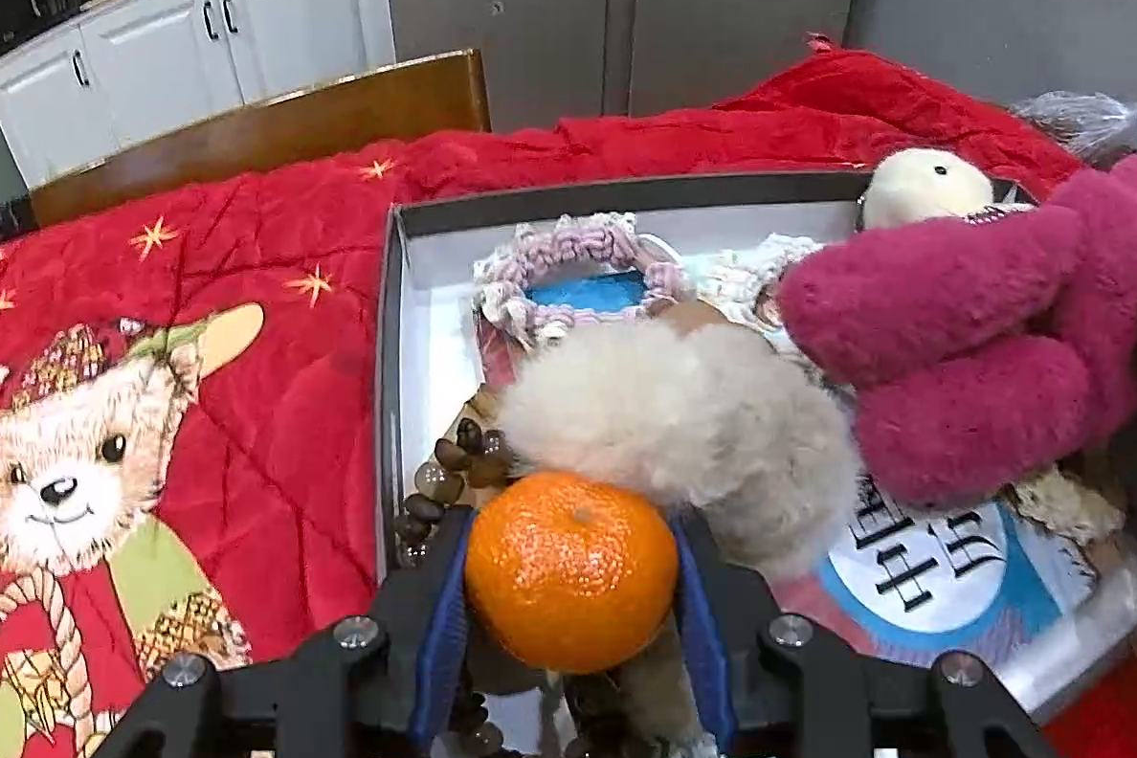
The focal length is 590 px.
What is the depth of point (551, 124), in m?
1.081
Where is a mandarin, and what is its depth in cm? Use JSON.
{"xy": [570, 570], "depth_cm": 9.0}
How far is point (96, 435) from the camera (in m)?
0.172
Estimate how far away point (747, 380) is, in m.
0.110
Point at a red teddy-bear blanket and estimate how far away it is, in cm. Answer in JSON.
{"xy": [113, 462], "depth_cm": 16.5}
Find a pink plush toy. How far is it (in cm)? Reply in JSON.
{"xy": [985, 345], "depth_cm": 13.4}
